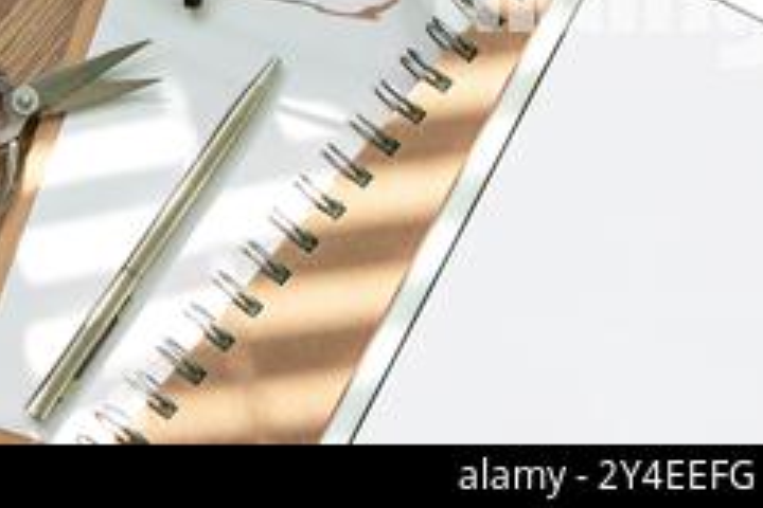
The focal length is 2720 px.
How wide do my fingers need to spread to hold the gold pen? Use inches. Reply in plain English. It's about 0.4in across.
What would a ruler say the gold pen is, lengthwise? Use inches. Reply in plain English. It's 5.4in long.
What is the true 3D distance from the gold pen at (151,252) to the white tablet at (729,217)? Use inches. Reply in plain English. That's roughly 7.3in.
